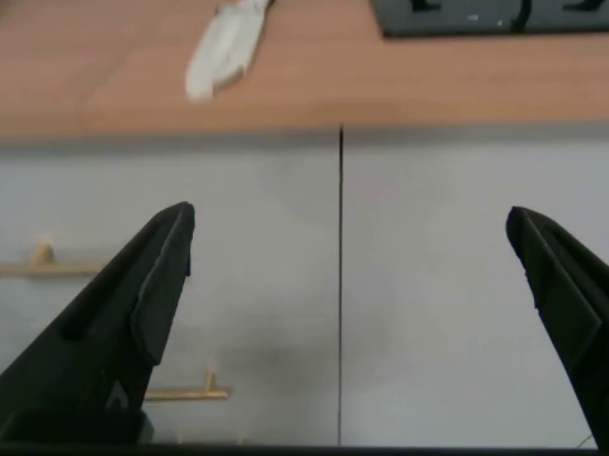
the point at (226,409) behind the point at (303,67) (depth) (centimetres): 35
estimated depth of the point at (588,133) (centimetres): 28
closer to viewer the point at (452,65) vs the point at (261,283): point at (452,65)
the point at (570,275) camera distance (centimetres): 9
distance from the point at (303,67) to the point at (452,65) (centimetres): 10
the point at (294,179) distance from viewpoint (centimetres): 31
